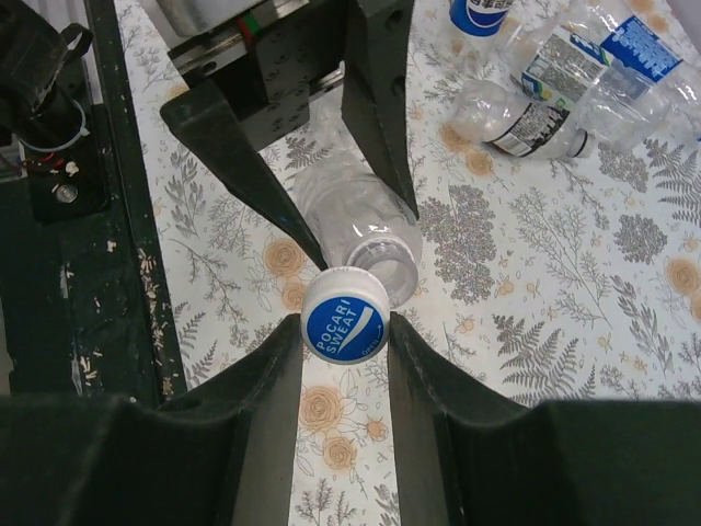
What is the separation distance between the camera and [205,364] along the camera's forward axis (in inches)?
15.34

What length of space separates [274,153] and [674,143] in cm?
47.4

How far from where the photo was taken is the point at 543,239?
45.7 cm

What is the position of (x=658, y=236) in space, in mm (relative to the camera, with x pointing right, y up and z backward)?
(341, 35, -472)

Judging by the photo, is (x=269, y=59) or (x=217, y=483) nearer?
(x=217, y=483)

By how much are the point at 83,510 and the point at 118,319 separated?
42.1cm

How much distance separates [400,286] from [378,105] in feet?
0.260

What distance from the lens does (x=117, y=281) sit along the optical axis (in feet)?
1.344

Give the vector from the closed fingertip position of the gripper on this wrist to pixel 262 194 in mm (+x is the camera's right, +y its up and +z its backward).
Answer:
(-38, 51, -41)

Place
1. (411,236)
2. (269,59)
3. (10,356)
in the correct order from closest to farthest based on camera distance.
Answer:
(269,59), (411,236), (10,356)

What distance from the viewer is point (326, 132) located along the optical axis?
0.472m

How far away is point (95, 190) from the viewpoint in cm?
42.4

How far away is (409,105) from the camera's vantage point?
492mm

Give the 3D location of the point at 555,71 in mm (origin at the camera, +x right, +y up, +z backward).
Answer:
(220, 210, -457)

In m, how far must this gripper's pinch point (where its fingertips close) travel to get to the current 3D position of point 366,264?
0.043

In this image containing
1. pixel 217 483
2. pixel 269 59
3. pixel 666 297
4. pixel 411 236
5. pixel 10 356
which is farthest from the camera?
pixel 666 297

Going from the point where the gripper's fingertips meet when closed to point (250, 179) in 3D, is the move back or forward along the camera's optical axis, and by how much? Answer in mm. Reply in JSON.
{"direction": "forward", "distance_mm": 32}

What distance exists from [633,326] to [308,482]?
357 mm

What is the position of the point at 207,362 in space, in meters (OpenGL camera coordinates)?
(-0.130, -0.086, -0.390)

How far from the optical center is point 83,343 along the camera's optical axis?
0.388m

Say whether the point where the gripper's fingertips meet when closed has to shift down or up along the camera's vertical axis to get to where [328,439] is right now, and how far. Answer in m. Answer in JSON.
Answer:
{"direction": "down", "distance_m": 0.133}

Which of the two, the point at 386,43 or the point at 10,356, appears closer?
the point at 386,43

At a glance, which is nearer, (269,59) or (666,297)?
(269,59)

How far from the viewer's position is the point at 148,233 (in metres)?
0.426

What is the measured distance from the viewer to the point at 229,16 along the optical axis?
0.460 ft

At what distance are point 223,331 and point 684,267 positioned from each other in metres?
0.488

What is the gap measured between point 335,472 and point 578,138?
41.3 cm
